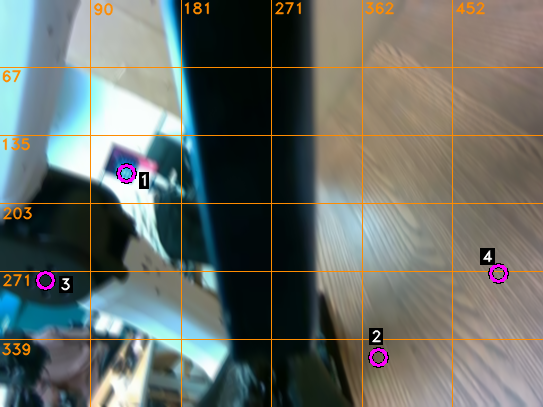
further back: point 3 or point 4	Point 4
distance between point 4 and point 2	182 millimeters
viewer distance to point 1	2743 millimeters
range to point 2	455 millimeters
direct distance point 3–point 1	2641 millimeters
